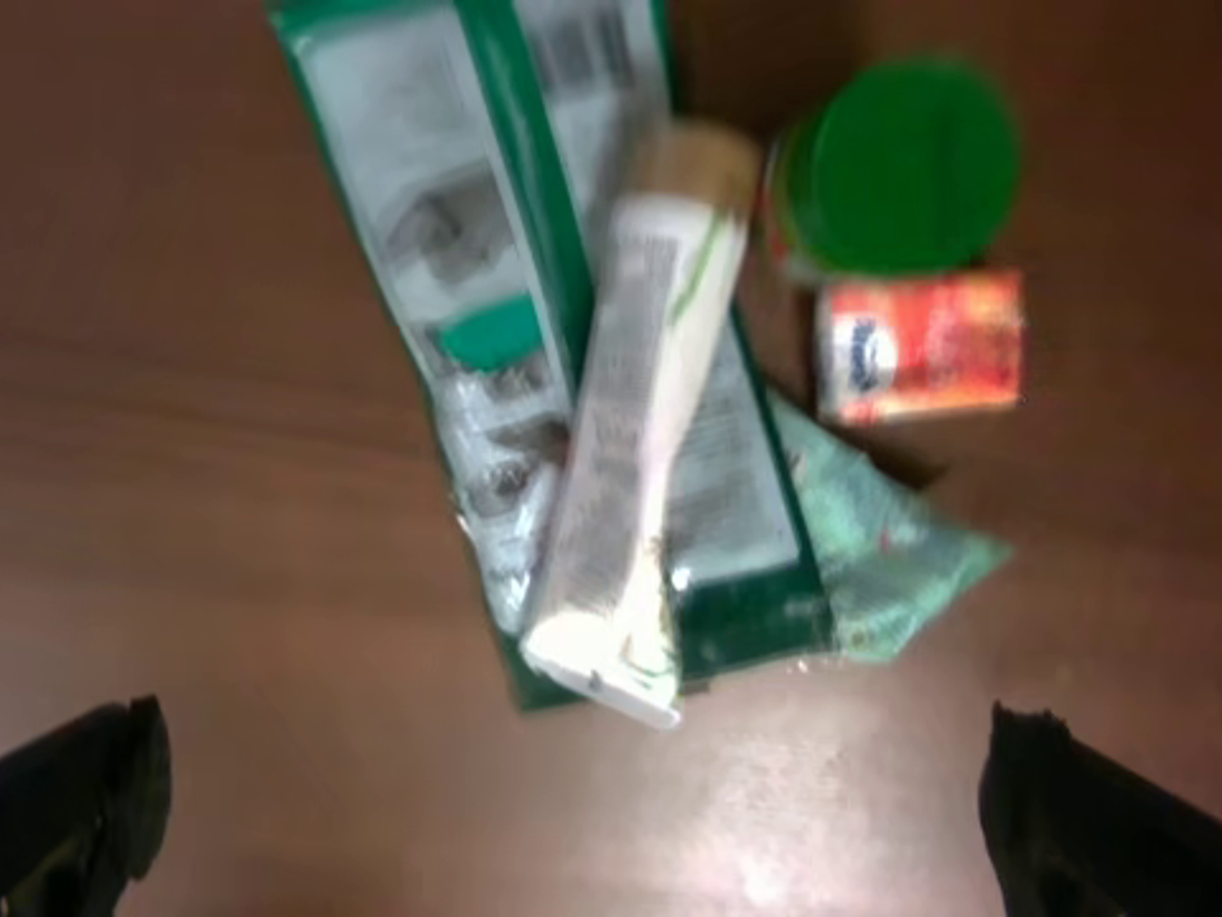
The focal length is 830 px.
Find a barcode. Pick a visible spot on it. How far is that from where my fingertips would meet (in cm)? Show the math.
Where the fingertips would meet: at (553, 759), depth ≈ 9.5 cm
Barcode: at (581, 52), depth ≈ 30.3 cm
Forward = object depth - fingertip depth = 30.3 - 9.5 = 20.8 cm
Right of the fingertips ≈ 1.0 cm
Down from the fingertips ≈ -18.3 cm
Distance = √(forward² + right² + down²) = √(20.8² + 1.0² + (-18.3)²) = 27.7 cm
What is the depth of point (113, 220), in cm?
32.2
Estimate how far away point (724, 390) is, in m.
0.323
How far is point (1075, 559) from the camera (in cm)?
36.9
